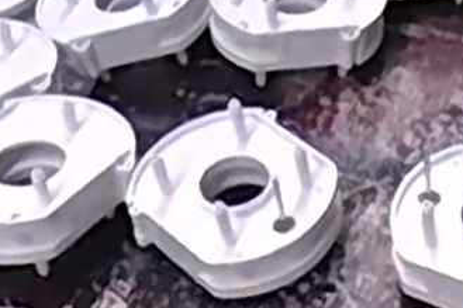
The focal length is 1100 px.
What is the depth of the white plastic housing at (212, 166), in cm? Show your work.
Edge pixels: (157, 141), (312, 269)
Real size ≈ 7.0 cm
Size in pixels = √((312 - 157)² + (269 - 141)²) = 201 px
Depth = focal length · real size / size in pixels = 1100 · 7.0 / 201 = 38.3 cm
